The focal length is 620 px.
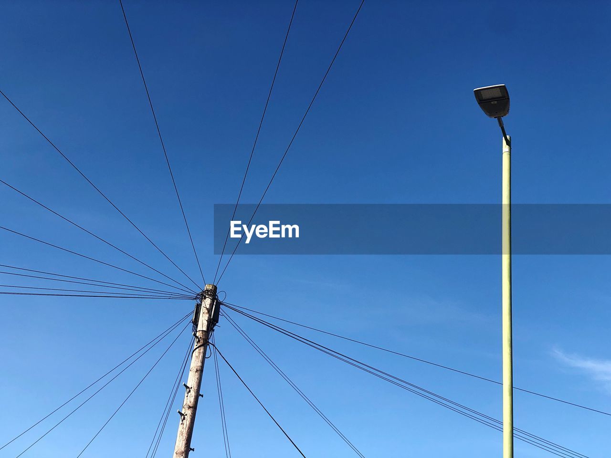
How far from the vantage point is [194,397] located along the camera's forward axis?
12.3 m

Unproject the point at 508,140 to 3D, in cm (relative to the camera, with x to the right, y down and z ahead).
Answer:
(277, -121, 842)

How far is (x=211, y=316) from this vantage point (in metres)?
13.4

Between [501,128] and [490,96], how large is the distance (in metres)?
0.55

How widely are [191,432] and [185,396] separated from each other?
0.72 metres

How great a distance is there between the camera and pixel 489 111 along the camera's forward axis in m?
8.05

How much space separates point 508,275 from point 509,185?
1.23m

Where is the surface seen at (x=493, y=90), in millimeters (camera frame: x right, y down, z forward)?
(2397, -1763, 7875)

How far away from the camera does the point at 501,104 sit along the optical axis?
7977mm

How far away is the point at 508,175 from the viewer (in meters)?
8.24

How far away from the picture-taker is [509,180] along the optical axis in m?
8.20

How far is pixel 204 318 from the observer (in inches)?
526

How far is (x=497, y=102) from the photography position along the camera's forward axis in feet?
26.1

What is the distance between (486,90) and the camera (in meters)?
7.87

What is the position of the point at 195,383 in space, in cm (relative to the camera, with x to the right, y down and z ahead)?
(-223, 313, 1249)
